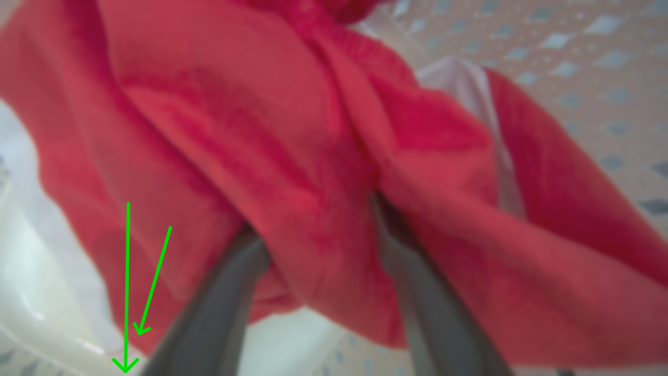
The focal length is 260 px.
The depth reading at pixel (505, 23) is 98 millimeters.
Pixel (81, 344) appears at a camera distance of 131 millimeters.
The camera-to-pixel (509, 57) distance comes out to 107 millimeters.
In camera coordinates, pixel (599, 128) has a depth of 90 millimeters.
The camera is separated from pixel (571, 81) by 93 millimeters.
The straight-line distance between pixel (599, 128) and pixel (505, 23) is 53 millimeters.
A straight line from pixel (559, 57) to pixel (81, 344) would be 268 millimeters long.
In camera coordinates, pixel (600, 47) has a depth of 80 millimeters.
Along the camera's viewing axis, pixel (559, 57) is 92 millimeters out.
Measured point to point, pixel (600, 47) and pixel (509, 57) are 31 millimeters apart.
